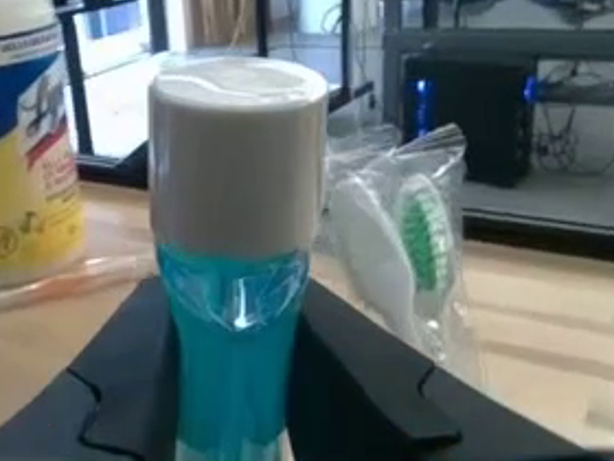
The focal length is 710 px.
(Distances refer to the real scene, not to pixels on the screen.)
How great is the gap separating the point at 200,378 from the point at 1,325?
1.317 feet

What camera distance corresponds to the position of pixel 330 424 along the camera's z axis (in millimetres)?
81

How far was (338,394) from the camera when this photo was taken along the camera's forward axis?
0.078 meters

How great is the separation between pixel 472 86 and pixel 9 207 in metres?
2.755

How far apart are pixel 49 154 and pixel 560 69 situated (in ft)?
9.980

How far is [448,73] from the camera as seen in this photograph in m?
3.050

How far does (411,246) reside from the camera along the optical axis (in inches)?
6.64

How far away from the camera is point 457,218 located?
18.7 centimetres

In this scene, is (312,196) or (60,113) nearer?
(312,196)

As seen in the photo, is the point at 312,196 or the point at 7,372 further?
the point at 7,372

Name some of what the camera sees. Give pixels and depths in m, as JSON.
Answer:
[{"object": "tube", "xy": [235, 304], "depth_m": 0.084}]

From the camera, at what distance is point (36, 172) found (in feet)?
1.546

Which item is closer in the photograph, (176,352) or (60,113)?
(176,352)

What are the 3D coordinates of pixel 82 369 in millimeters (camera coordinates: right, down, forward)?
(-23, 15, 72)

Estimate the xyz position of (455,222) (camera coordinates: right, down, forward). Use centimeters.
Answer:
(3.5, -0.2, 18.6)

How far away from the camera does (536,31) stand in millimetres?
3089

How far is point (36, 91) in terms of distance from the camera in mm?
457
